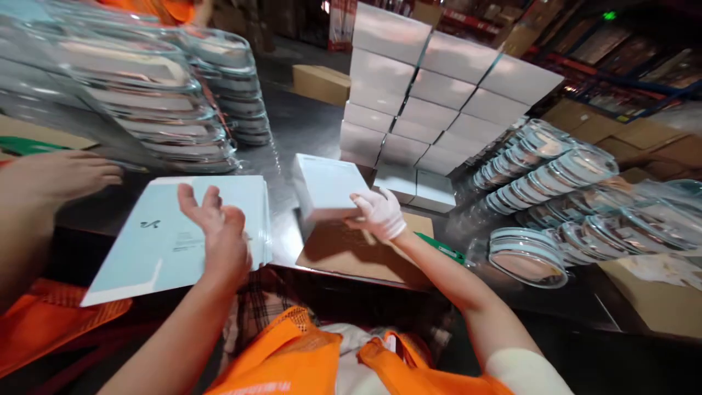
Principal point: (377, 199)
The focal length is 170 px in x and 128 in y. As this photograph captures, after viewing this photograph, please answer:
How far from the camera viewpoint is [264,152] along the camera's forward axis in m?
0.658

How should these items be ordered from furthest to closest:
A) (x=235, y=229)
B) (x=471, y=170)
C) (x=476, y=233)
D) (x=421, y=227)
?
1. (x=471, y=170)
2. (x=476, y=233)
3. (x=421, y=227)
4. (x=235, y=229)

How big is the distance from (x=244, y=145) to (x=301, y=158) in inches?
18.84

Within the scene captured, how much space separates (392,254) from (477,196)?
60.2 centimetres

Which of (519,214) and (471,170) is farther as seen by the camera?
(471,170)

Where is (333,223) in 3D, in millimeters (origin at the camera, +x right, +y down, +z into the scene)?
(-117, 85, 466)

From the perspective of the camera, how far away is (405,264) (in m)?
0.445

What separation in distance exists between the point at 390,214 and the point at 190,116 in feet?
1.590

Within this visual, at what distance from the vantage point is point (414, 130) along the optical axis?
0.503 metres

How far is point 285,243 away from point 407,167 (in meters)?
0.496

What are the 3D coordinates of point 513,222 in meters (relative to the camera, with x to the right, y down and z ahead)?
(0.556, 0.129, 0.710)

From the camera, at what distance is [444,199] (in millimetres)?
553

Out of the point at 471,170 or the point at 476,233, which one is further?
the point at 471,170

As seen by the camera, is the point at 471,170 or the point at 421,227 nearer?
the point at 421,227

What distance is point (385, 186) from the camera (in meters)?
0.536

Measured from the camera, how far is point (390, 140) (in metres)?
0.548

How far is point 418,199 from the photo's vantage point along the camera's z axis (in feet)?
1.816

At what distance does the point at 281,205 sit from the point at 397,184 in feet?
1.152

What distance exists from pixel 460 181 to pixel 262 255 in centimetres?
94.5

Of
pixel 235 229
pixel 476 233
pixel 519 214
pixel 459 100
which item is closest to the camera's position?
pixel 235 229

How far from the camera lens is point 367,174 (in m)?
0.700

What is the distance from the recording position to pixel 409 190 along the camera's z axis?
54.7cm

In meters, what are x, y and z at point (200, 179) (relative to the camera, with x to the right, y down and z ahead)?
(-0.415, -0.060, 0.409)
